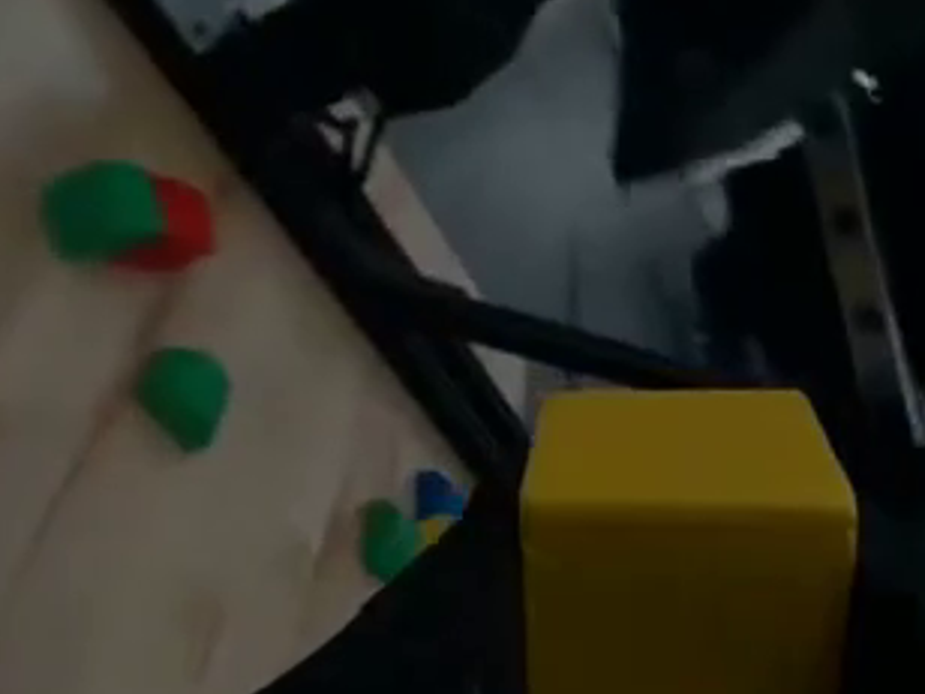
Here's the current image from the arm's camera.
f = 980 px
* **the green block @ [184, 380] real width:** 3.9 cm.
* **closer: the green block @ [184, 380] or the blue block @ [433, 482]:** The green block.
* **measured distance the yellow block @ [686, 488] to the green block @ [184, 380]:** 36.5 cm.
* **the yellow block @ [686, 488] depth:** 9.2 cm.
